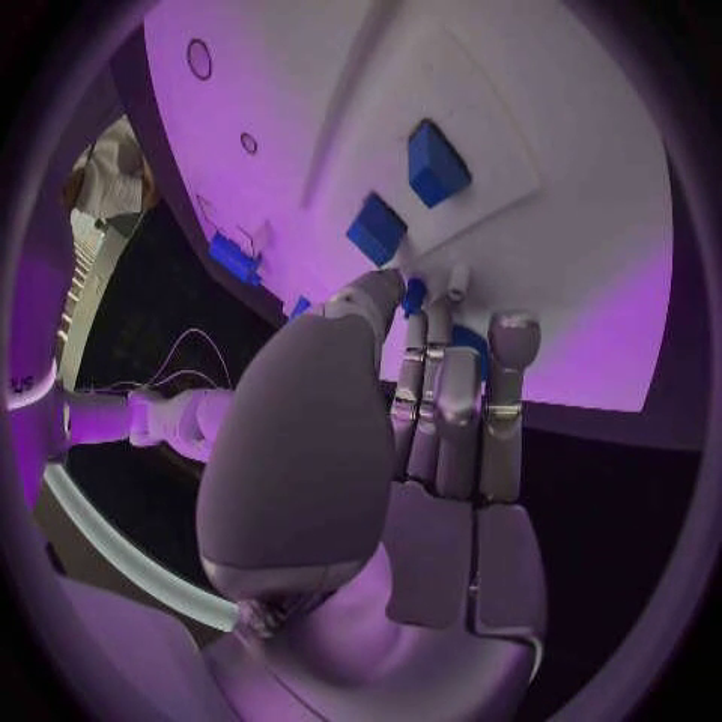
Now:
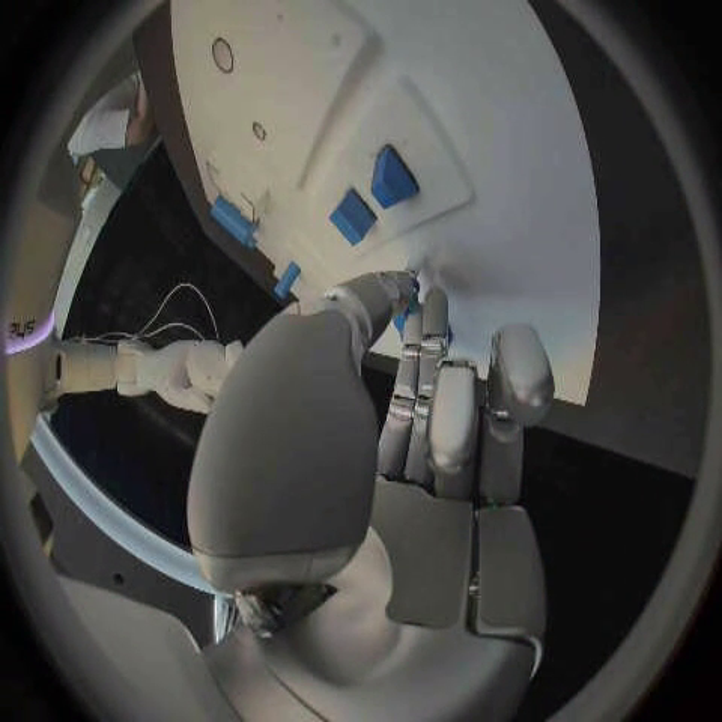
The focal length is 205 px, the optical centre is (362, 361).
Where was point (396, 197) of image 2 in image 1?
[443, 192]
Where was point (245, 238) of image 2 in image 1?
[248, 276]
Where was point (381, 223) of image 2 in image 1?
[412, 233]
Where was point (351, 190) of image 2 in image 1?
[371, 195]
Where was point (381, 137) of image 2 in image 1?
[413, 112]
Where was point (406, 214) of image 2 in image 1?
[454, 215]
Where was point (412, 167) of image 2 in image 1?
[461, 149]
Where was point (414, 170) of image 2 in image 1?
[463, 152]
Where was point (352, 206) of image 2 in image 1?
[376, 215]
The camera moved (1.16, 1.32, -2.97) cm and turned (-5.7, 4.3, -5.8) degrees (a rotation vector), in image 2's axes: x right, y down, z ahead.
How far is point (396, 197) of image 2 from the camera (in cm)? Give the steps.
In image 1: (443, 192)
Lens distortion: too large to triangulate
Estimated depth: about 7.8 cm
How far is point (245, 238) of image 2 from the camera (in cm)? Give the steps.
In image 1: (248, 276)
Lens distortion: too large to triangulate
Estimated depth: about 21.9 cm
